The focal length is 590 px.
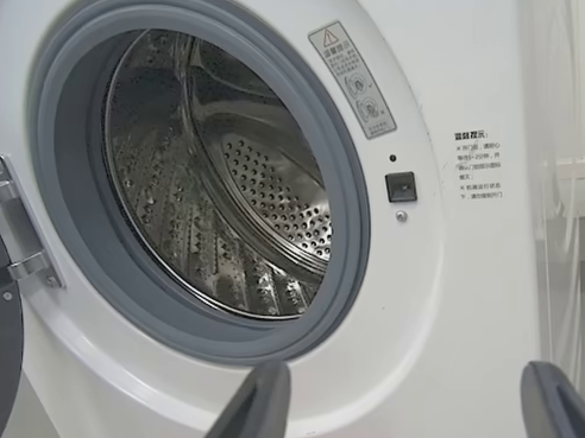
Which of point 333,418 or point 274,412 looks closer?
point 274,412

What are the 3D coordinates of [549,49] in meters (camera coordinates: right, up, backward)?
(0.198, 0.133, -0.442)

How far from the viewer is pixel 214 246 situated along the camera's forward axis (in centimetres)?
79.5

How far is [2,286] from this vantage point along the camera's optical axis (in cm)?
57.7

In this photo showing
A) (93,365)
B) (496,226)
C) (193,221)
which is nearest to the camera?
(496,226)

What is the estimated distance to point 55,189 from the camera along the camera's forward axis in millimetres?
565

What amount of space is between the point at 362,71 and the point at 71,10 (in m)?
0.239

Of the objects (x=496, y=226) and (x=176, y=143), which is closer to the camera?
(x=496, y=226)

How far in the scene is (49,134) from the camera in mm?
544

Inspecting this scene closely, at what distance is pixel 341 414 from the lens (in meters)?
0.505

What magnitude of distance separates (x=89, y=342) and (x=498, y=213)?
1.473 feet

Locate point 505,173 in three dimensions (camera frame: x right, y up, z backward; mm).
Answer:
(133, 29, -356)

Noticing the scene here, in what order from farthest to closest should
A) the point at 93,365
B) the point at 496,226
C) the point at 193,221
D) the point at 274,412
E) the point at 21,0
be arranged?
the point at 193,221
the point at 93,365
the point at 21,0
the point at 496,226
the point at 274,412

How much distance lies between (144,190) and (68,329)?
0.204 m

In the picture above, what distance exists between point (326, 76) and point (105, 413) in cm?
44.9

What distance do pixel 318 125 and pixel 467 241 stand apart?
133 mm

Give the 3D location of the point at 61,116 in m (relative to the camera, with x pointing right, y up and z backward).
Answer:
(-0.194, 0.085, -0.539)

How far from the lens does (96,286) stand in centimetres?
58.8

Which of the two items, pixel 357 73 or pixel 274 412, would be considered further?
pixel 357 73

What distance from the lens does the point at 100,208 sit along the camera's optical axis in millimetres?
599

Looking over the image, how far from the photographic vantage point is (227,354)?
55.2 centimetres

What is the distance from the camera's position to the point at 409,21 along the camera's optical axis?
353 mm

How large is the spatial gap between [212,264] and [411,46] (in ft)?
1.607
